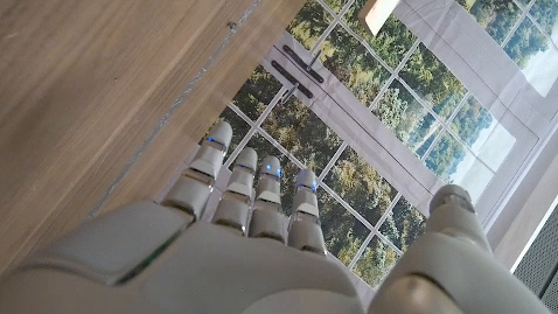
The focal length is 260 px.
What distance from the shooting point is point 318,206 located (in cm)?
65.2

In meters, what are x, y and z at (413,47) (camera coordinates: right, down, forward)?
(0.369, -0.274, 0.691)

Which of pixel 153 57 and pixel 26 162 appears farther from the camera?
pixel 153 57

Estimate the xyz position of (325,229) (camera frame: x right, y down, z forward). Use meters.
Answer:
(0.122, 0.174, 0.652)

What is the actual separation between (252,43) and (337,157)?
31.7 centimetres

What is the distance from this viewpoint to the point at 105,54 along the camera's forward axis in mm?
210

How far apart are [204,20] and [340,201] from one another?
0.49 m

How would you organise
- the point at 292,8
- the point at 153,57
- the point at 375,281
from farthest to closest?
the point at 375,281 > the point at 292,8 > the point at 153,57

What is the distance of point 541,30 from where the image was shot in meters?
0.72

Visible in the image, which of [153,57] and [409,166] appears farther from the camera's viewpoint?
[409,166]

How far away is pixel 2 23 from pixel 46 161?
120mm

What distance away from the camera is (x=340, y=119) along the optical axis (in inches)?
26.09

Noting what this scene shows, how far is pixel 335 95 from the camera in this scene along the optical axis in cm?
66.4

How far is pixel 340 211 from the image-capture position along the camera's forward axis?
0.66 m

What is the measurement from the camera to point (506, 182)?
692 mm

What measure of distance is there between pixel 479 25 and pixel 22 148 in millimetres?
963

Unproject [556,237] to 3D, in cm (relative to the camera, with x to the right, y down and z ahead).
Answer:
(143.5, 38.3, 117.3)

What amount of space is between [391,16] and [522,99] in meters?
0.45

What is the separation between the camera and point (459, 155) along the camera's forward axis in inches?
26.99

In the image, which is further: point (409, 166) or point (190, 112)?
point (409, 166)

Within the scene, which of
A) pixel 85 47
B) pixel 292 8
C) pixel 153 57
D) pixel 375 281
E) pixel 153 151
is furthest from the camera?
pixel 375 281

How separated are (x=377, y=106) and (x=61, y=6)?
2.102 ft

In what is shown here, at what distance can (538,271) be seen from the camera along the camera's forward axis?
1.14 metres
